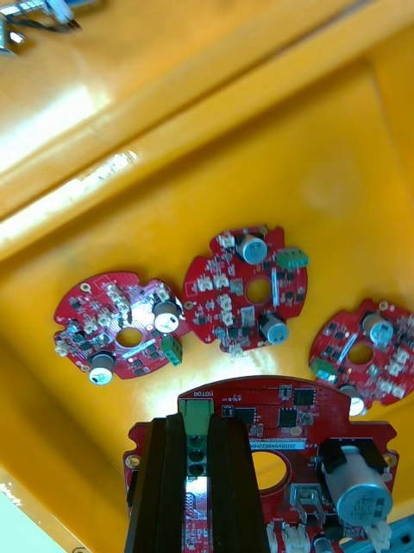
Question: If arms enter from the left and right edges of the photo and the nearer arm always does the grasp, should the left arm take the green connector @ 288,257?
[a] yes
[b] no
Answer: [b] no

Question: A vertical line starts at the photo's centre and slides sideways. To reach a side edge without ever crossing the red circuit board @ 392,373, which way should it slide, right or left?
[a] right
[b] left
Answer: [b] left

